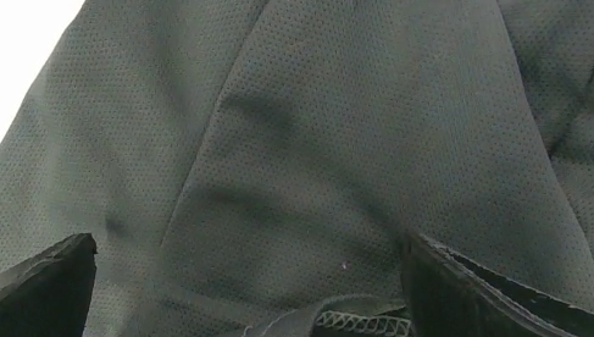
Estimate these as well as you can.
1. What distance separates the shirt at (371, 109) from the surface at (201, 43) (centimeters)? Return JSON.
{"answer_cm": 5.3}
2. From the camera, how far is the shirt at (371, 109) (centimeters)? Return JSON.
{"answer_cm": 15.2}
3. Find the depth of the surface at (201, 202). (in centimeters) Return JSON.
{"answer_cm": 15.3}
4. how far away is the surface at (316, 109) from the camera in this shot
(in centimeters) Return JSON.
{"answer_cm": 15.1}
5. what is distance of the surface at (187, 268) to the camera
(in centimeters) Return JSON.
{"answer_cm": 15.4}
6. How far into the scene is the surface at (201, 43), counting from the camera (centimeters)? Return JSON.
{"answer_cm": 15.5}
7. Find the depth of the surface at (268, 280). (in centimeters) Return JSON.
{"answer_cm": 15.6}
